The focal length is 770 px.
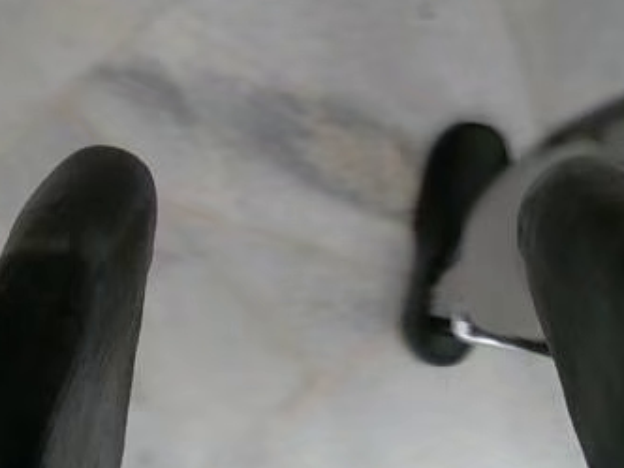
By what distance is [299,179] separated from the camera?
24.55 inches

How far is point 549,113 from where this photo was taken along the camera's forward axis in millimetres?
618

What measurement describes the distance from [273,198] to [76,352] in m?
0.564

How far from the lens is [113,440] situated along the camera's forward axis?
8.7 centimetres

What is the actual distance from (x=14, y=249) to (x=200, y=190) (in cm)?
55.5

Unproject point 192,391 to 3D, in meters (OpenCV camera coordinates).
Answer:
(-0.101, 0.132, 0.656)

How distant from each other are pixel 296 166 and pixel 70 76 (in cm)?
19.7

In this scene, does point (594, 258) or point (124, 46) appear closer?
point (594, 258)

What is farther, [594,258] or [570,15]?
[570,15]

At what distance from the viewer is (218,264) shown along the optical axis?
0.636 meters

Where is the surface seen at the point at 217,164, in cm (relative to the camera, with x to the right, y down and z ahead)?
(-7.7, -5.6, 62.2)

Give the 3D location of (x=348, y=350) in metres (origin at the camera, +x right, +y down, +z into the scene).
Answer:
(0.030, 0.096, 0.651)

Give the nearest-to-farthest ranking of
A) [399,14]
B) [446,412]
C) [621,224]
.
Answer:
[621,224] < [399,14] < [446,412]

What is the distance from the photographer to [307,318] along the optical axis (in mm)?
645

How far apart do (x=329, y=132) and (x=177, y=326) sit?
8.02 inches

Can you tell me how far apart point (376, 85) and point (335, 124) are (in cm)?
4.5

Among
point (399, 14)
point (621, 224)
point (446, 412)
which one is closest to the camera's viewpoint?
point (621, 224)

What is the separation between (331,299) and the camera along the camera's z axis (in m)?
0.642

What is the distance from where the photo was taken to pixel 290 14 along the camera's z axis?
60.0 cm

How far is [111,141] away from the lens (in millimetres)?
621

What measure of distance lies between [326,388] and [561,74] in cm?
32.0

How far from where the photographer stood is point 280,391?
0.657 m

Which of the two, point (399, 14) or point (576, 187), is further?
point (399, 14)
